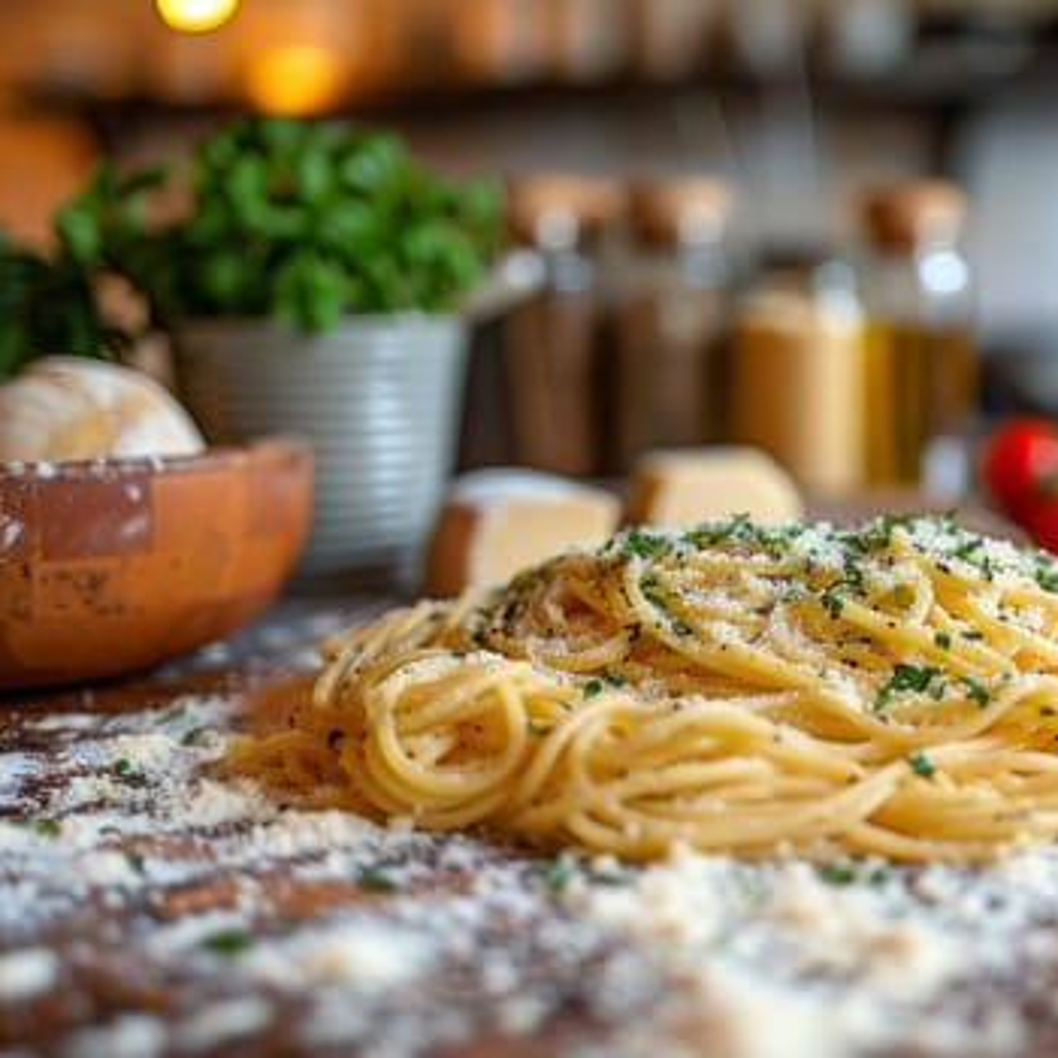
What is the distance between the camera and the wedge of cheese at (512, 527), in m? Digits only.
1.075
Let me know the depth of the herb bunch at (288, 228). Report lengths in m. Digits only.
1.084
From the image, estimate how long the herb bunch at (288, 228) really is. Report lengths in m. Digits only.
0.181
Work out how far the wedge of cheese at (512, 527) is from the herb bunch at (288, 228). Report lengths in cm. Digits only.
15.1
